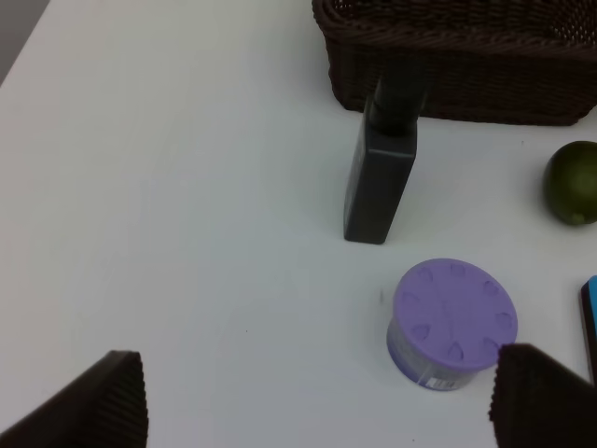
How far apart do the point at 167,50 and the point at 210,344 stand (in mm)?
322

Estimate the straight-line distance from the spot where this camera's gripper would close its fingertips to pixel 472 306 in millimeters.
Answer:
252

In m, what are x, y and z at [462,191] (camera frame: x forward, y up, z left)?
(0.485, 0.030, -0.135)

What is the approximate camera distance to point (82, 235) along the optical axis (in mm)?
427

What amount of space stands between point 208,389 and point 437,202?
241mm

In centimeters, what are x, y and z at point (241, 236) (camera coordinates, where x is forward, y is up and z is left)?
(43.8, -0.8, 4.9)

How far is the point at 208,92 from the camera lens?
535mm

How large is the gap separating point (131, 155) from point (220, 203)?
0.091 metres

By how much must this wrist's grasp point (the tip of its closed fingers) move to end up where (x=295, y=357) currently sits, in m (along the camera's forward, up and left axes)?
(0.258, -0.058, 0.009)

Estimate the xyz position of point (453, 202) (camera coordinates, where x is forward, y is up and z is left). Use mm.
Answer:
(477, 21, -126)

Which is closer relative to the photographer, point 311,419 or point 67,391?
point 67,391

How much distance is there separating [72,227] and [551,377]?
39.7 cm

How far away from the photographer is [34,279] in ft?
1.319

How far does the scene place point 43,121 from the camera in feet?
1.621

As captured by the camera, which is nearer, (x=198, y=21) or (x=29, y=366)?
(x=29, y=366)

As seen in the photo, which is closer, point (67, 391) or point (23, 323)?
point (67, 391)

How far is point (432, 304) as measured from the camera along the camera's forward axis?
13.90 inches

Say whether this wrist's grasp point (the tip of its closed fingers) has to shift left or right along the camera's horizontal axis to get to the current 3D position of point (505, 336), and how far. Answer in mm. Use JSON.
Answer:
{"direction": "right", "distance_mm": 118}

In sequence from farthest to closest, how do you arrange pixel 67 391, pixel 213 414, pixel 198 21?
pixel 198 21 → pixel 213 414 → pixel 67 391

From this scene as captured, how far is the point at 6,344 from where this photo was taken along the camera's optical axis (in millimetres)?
372

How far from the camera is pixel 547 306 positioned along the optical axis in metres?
0.423

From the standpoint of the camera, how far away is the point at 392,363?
0.385m

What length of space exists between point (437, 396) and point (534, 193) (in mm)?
212

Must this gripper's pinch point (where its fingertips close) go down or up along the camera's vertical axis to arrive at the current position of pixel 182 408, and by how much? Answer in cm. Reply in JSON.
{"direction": "down", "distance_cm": 8.3}

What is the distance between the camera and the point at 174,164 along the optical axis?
47.7 cm

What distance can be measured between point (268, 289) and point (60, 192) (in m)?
0.185

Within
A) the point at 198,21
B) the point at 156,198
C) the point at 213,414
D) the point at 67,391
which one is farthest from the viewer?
the point at 198,21
